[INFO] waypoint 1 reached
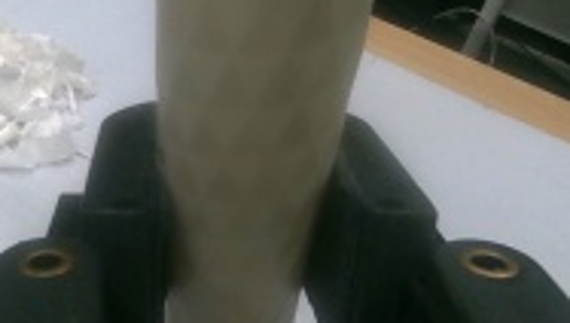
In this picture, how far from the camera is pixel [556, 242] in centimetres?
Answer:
37.5cm.
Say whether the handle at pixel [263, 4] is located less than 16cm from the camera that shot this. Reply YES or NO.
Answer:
YES.
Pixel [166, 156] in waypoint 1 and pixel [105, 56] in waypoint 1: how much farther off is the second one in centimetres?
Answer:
32.5cm.
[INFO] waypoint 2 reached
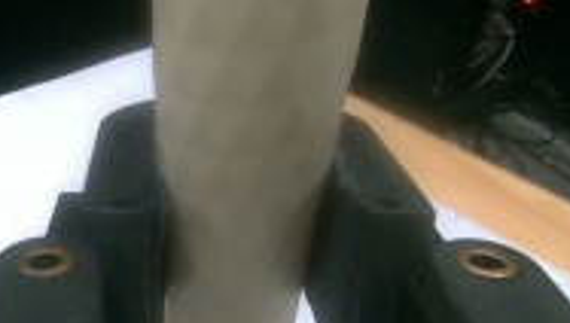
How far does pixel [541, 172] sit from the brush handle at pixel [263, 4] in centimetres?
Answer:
177.8cm.
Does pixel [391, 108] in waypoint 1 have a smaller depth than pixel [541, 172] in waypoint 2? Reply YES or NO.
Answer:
YES.
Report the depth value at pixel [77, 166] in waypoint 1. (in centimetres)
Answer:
32.8cm.
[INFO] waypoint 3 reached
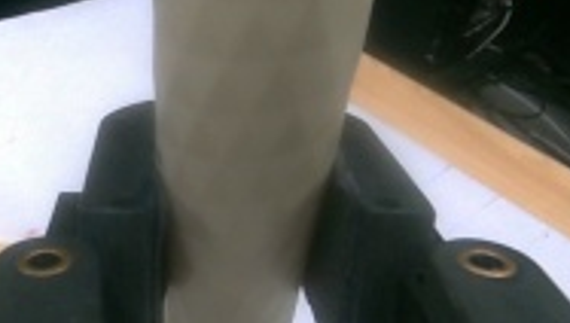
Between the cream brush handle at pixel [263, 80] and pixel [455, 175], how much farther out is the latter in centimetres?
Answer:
32.8cm.
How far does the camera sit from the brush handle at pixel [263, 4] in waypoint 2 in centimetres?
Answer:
6.5cm.
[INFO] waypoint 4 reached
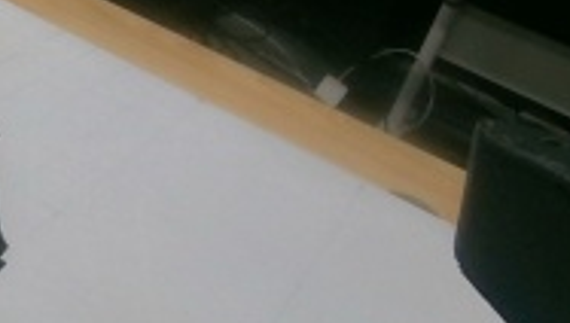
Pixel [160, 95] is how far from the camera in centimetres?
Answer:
43.5cm.
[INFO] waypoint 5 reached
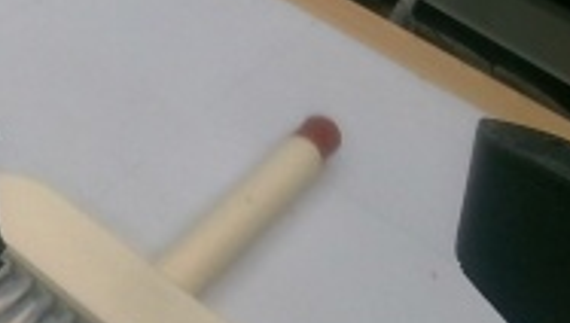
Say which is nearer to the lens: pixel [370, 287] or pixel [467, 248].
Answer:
Pixel [467, 248].
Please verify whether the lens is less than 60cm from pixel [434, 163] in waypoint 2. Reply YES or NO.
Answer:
YES.
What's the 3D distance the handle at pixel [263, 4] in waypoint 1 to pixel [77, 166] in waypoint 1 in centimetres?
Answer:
28.3cm.
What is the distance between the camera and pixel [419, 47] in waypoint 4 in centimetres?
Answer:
172.2cm.
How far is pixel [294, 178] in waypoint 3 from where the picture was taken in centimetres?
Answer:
8.2cm.
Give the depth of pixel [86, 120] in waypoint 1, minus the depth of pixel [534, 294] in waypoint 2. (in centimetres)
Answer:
28.6cm.
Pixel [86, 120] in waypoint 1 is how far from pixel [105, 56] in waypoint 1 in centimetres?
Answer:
6.8cm.
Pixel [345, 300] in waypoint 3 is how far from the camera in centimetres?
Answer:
8.4cm.
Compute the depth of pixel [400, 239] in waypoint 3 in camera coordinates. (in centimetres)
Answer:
8.1cm.
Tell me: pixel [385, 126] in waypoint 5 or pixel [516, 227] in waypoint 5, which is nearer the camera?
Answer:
Pixel [516, 227] in waypoint 5.
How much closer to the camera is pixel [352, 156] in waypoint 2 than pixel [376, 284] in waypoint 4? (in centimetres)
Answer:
26.7cm.
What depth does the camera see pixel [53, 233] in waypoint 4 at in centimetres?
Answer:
31.4cm.
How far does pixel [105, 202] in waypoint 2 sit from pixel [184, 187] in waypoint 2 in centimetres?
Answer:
1.1cm.
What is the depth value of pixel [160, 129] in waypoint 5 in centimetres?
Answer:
31.9cm.
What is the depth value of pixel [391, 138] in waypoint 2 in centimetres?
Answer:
49.8cm.
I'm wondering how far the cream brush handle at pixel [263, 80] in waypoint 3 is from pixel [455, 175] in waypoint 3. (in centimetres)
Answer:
34.3cm.
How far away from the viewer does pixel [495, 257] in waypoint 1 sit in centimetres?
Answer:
7.7cm.
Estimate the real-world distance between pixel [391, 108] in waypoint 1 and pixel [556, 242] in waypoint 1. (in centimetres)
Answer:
12.4cm.
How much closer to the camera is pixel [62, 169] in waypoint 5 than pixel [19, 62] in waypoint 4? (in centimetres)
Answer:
14.3cm.
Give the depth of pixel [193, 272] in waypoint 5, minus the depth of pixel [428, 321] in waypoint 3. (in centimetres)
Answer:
17.3cm.
